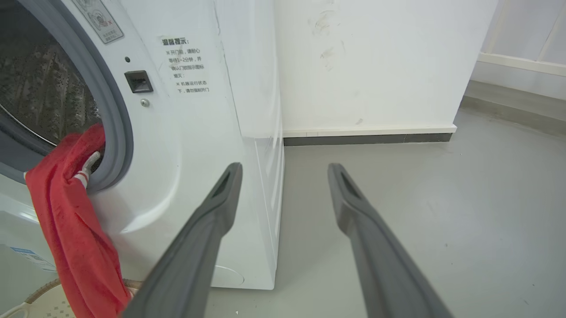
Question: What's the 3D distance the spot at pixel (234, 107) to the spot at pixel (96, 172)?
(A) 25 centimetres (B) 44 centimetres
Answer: (A)

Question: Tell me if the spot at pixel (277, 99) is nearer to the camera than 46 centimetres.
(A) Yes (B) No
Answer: (B)

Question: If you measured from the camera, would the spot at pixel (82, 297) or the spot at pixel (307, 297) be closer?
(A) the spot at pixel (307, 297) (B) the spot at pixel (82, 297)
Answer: (B)

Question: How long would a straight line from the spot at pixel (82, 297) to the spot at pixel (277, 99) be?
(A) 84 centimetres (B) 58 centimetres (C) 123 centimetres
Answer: (B)

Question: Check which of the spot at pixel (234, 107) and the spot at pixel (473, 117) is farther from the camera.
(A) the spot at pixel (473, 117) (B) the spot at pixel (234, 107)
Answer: (A)

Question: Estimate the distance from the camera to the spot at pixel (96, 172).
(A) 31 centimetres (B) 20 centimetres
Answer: (A)

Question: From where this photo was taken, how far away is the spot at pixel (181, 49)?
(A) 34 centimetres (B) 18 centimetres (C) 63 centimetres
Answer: (B)

